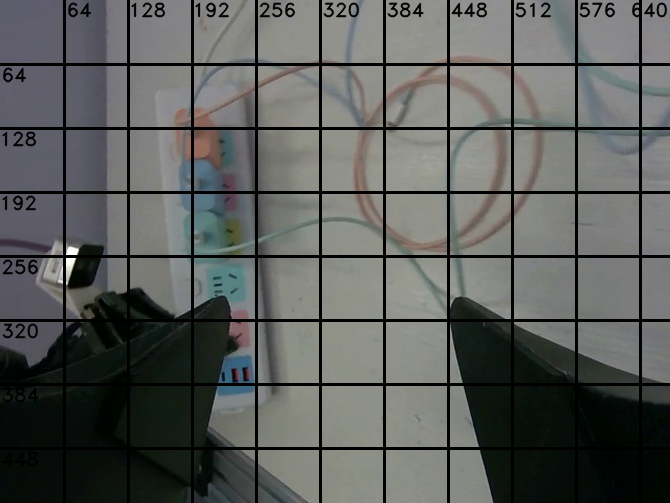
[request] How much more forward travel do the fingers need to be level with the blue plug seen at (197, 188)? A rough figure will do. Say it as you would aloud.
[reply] eighteen centimetres
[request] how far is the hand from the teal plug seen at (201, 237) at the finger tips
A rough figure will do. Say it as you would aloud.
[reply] twenty-three centimetres
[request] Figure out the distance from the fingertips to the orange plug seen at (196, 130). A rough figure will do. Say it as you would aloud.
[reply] twenty-six centimetres
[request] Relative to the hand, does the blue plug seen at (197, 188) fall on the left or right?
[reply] left
